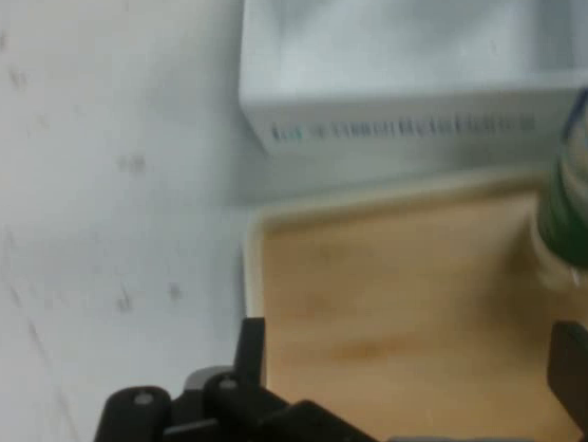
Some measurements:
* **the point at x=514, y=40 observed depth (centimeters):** 42
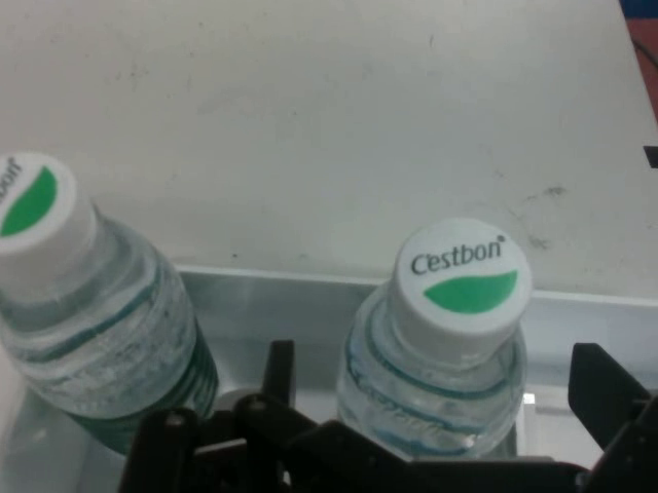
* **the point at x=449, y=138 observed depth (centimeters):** 40
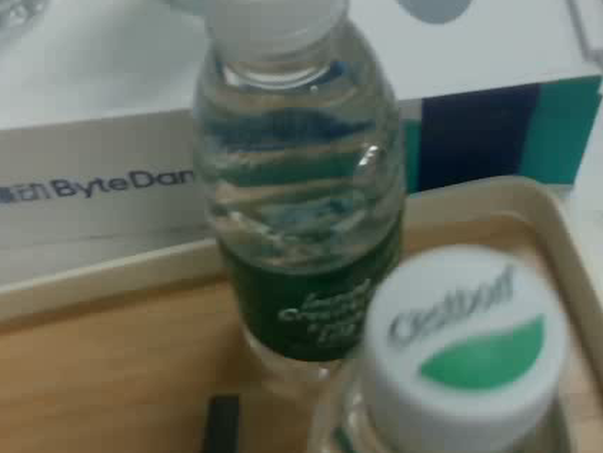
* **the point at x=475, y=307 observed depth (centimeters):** 16
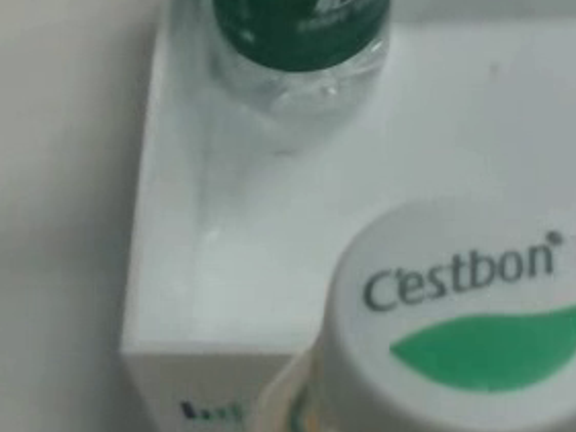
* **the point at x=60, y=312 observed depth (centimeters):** 42
